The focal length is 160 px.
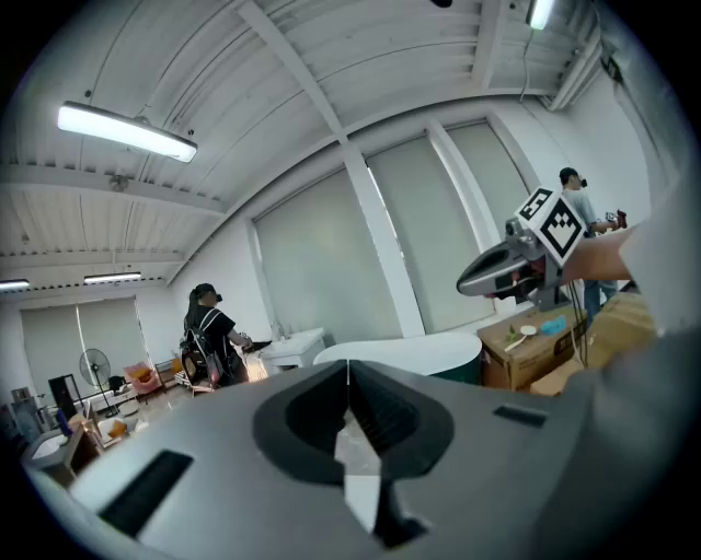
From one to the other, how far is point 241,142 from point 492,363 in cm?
284.3

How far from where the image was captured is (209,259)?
2395 millimetres

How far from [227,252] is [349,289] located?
205.7 cm

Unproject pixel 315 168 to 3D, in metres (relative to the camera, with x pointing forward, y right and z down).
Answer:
(1.742, -0.416, -1.341)

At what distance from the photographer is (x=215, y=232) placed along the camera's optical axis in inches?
91.97

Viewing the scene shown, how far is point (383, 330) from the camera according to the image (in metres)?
1.743

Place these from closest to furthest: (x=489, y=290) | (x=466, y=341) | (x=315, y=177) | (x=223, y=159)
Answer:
(x=489, y=290) < (x=466, y=341) < (x=223, y=159) < (x=315, y=177)

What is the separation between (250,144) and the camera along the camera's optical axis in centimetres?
128.7

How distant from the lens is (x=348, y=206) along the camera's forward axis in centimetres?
180.1

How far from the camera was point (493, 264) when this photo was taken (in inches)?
7.28

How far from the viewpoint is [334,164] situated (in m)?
1.740

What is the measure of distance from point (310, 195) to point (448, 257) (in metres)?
1.775

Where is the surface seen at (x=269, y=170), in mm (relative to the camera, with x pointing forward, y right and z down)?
(1680, -986, -1352)

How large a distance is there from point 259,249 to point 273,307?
2.860 ft

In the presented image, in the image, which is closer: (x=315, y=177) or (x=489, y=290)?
(x=489, y=290)

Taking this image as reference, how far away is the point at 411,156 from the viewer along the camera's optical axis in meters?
1.546

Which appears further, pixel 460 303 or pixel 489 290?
pixel 460 303

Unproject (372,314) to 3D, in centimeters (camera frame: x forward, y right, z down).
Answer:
(177.3, 24.4, 37.7)

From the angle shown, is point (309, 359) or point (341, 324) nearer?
point (309, 359)

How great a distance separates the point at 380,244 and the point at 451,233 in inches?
29.11

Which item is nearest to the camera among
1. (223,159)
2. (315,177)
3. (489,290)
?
(489,290)

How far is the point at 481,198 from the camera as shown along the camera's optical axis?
122.6cm

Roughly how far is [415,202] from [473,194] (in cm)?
58.3
